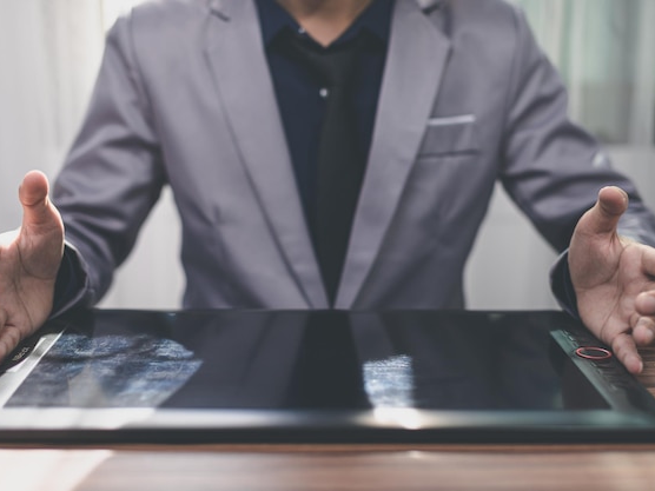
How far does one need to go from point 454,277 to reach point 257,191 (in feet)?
1.03

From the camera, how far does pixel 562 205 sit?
1.09 meters

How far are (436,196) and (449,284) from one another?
0.43ft

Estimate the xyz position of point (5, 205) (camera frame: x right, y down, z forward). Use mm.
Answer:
(-755, -94, 1876)

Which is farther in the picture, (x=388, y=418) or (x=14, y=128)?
(x=14, y=128)

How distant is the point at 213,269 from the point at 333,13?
1.32 feet

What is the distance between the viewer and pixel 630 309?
2.26 feet

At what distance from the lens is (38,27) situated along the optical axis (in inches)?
70.4

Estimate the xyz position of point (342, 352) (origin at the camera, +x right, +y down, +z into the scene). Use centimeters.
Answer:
(1, 8, 61)

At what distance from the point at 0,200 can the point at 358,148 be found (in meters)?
1.11

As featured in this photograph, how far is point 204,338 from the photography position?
0.65 meters

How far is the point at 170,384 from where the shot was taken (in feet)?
1.76

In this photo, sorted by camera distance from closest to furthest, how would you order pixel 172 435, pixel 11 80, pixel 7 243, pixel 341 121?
1. pixel 172 435
2. pixel 7 243
3. pixel 341 121
4. pixel 11 80

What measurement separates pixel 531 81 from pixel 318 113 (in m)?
0.32

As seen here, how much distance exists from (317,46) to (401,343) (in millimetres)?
600

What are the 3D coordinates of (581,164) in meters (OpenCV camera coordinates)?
(0.35, -0.11, 1.11)

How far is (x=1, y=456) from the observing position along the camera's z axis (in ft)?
1.52

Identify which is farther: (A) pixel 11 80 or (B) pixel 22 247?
(A) pixel 11 80

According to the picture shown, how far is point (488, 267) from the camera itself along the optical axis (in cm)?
196

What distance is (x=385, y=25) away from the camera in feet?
3.74

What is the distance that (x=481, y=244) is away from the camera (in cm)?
195

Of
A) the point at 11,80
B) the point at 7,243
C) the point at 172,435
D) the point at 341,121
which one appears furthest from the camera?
the point at 11,80
